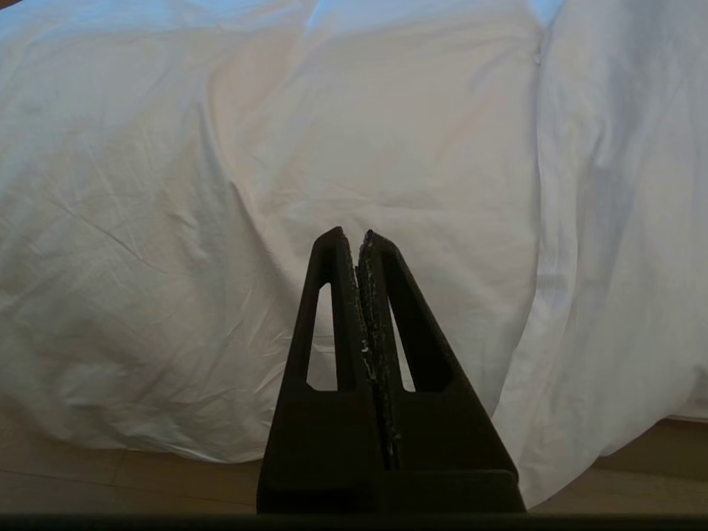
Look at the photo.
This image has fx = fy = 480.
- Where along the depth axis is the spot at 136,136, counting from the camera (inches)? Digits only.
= 17.3
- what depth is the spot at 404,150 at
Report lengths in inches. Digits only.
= 17.3
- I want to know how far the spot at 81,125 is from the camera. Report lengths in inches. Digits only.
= 17.5
